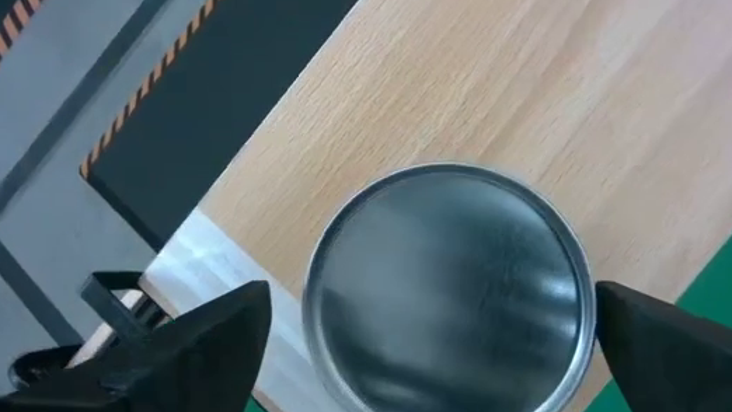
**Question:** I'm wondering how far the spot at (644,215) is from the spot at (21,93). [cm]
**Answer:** 189.0 cm.

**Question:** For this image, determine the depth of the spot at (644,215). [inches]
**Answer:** 7.0 in.

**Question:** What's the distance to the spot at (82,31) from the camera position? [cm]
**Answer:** 152.8 cm.

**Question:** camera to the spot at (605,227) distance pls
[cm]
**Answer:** 18.2 cm.

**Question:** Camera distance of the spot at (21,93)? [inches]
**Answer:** 61.3 in.

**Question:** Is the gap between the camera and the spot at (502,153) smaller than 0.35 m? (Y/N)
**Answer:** Y.

